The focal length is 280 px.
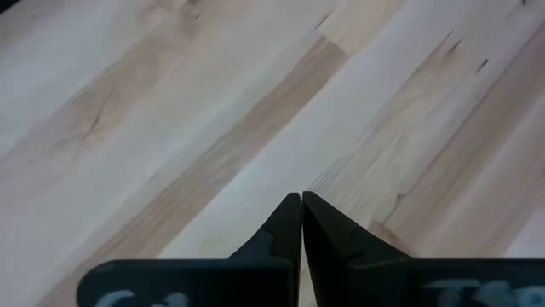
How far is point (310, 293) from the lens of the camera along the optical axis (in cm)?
18.2

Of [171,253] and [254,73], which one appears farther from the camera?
[254,73]

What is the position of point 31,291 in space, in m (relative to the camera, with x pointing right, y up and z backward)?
(-0.158, -0.087, -0.178)

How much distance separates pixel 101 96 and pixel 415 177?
0.241 m

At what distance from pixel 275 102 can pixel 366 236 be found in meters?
0.156

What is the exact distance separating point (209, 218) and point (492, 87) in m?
0.242

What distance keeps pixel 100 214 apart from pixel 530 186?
0.311 metres

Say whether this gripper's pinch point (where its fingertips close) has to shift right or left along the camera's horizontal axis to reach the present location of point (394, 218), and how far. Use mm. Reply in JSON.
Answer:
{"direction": "right", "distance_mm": 75}

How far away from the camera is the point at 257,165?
0.199 m

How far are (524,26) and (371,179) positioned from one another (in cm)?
19.1

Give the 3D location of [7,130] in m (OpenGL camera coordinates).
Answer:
(-0.195, 0.019, -0.199)

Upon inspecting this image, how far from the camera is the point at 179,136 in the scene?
20.2 centimetres

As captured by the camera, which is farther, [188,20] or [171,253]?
[188,20]

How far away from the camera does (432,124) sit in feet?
0.689

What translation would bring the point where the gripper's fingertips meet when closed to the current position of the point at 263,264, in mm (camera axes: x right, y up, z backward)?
(-12, 5, 75)

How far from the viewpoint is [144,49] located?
0.707 feet

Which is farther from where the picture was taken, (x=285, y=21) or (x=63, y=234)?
(x=285, y=21)

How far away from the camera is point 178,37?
21.9 cm

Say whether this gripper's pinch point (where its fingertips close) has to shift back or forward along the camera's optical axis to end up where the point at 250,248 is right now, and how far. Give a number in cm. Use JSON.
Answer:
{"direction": "back", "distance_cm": 4.7}

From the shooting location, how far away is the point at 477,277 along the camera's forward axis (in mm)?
35

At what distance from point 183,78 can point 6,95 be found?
0.131 meters

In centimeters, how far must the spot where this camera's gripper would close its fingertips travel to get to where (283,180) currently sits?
8.8

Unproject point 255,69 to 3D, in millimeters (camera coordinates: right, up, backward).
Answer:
(-15, 68, -215)

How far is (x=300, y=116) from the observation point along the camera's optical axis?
208mm

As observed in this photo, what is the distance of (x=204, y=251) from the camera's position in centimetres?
18.6
